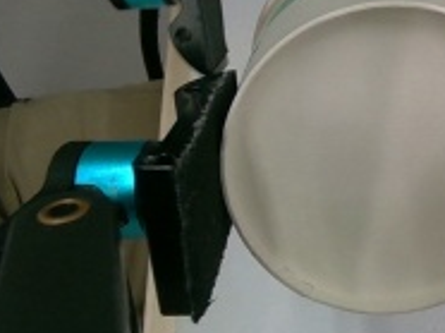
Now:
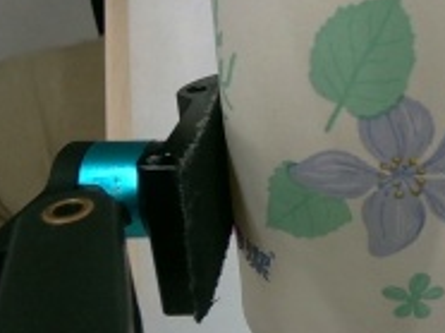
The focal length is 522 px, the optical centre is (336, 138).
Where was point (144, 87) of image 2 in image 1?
hidden
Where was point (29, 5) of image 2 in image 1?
[68, 21]
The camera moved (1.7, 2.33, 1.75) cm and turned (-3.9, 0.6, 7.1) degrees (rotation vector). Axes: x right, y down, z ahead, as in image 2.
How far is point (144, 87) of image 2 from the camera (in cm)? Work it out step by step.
Same point in image 1: hidden, so can't triangulate
Depth ≈ 23.0 cm
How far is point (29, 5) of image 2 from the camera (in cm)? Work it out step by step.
Same point in image 1: (68, 21)
Lens distortion: small
Corrected for the turn = (68, 21) rotated by (3.9, -0.6, -7.1) degrees = (42, 18)
Parallax in x = 42 − 29 = 13 px
Pixels from centre = 42 − 336 = -294 px
Depth = (focal length × move right − pixels from centre × move ahead) ÷ parallax = (522 × 1.7 − (-294) × 1.75) ÷ 13 = (887.4 − (-514.5)) ÷ 13 = 1401.9 ÷ 13 = 107.8 cm
